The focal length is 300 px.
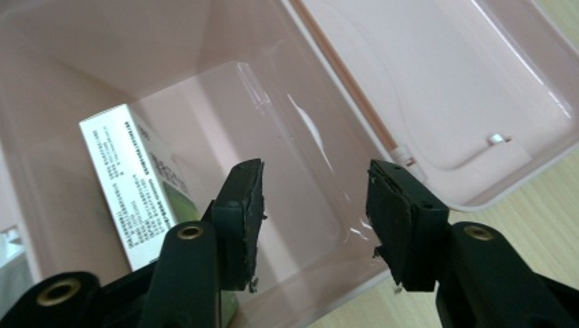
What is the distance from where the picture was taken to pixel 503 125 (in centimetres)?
19.2

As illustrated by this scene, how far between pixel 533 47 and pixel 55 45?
320mm

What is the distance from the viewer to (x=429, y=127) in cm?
18.4

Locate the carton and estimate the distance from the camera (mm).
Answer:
(138, 185), 160 mm

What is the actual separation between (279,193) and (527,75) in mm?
205

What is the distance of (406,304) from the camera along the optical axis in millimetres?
241

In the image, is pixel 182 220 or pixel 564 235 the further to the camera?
pixel 564 235

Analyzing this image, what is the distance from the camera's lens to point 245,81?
11.37 inches

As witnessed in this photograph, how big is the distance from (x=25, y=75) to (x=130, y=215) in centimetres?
10.7

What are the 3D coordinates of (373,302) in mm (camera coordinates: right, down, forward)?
(69, 113, 241)

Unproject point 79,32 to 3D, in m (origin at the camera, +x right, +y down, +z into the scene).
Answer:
(-0.134, -0.084, 0.188)

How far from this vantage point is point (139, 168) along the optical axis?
162mm

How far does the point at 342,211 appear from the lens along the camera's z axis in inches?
10.20

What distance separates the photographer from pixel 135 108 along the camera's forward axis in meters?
0.275

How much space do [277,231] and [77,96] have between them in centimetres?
18.1

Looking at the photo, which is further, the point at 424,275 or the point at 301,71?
the point at 301,71

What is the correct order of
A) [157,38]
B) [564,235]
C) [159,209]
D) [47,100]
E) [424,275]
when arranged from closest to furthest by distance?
[424,275] < [159,209] < [47,100] < [157,38] < [564,235]

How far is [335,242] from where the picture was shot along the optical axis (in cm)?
25.0
